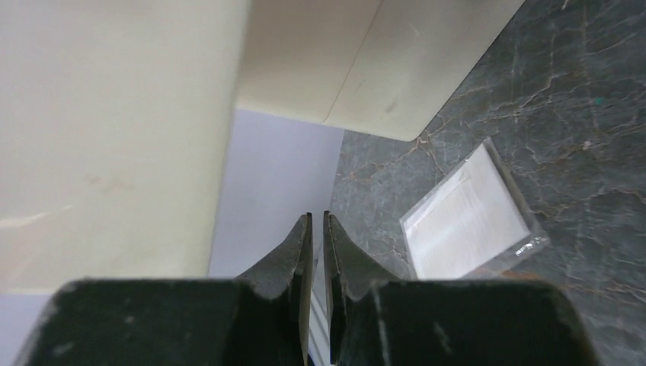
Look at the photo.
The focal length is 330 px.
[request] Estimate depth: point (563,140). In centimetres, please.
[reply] 14.8 centimetres
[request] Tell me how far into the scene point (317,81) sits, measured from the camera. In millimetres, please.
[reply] 204 millimetres
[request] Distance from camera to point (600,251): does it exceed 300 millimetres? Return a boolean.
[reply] false
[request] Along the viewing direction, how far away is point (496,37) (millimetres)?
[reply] 194 millimetres
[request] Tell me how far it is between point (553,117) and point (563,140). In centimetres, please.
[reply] 1.3 centimetres
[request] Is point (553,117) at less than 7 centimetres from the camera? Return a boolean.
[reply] false
